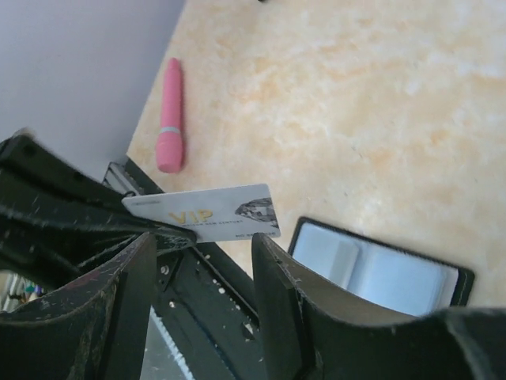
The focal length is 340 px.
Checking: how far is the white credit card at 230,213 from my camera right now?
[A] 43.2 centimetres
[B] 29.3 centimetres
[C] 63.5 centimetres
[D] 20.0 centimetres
D
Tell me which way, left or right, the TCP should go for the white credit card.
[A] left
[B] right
B
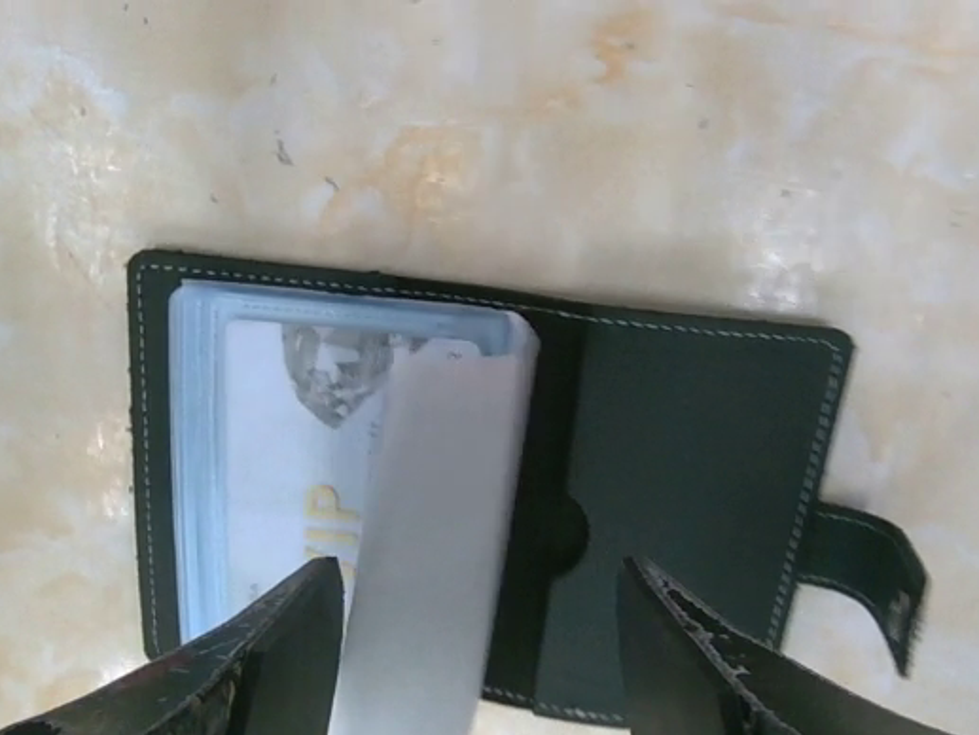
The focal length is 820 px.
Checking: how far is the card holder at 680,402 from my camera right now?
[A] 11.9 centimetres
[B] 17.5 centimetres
B
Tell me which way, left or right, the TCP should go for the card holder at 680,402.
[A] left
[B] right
B
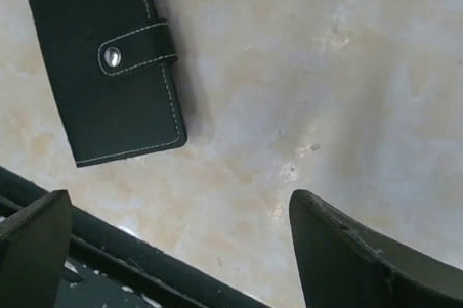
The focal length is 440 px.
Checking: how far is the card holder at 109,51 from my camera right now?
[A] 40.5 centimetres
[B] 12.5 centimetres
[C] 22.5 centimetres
C
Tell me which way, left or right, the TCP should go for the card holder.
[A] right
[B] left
B
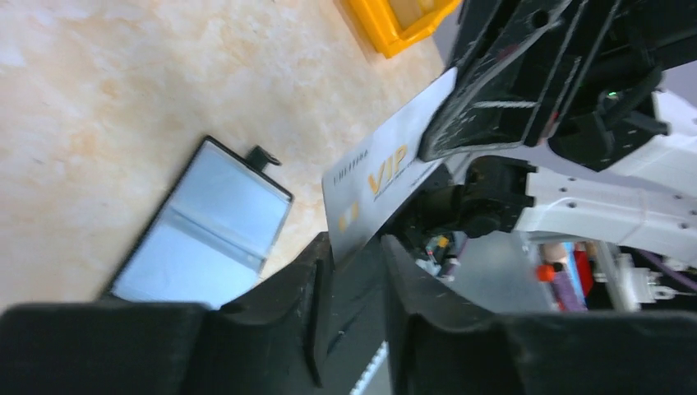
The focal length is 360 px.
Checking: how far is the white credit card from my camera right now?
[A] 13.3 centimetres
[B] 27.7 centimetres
A
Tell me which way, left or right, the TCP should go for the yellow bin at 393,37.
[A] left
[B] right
B
